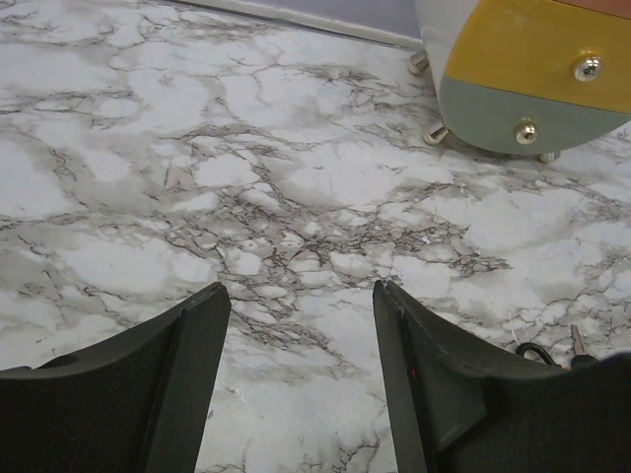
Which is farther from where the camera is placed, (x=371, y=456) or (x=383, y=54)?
(x=383, y=54)

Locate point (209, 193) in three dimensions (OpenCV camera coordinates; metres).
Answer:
(-0.098, -0.043, 0.347)

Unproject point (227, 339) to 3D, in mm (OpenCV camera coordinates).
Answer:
(-69, 73, 288)

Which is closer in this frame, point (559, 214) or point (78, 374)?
point (78, 374)

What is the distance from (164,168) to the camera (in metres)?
0.350

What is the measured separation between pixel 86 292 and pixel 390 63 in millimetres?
440

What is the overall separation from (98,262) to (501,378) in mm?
313

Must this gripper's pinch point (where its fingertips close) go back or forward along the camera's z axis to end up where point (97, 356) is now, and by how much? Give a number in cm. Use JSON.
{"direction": "back", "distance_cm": 7.2}

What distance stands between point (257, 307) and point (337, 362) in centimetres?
7.5

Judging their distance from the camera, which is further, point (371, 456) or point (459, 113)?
point (459, 113)

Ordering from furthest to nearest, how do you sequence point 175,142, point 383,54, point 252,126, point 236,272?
point 383,54 → point 252,126 → point 175,142 → point 236,272

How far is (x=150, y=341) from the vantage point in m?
0.086

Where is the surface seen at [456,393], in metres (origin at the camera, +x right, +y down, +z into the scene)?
(0.023, 0.025, 0.063)

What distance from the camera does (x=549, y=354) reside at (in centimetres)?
34.0

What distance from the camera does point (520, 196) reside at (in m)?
0.432

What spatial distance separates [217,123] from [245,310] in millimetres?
200

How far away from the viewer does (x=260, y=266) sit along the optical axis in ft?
1.058

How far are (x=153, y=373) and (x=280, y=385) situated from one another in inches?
8.40

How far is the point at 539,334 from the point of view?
1.140 feet

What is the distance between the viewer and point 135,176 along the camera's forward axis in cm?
33.9

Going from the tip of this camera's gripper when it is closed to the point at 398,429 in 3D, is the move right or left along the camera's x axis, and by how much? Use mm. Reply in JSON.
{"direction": "right", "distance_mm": 30}

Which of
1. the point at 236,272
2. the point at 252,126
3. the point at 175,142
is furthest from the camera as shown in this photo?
the point at 252,126

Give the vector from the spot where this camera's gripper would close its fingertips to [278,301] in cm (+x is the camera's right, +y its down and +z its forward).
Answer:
(-2.5, 2.9, 16.2)

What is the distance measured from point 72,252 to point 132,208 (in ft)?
0.187

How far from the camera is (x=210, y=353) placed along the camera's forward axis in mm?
123

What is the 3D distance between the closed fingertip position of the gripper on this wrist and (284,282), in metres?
0.173

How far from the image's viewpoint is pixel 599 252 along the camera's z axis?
415 millimetres
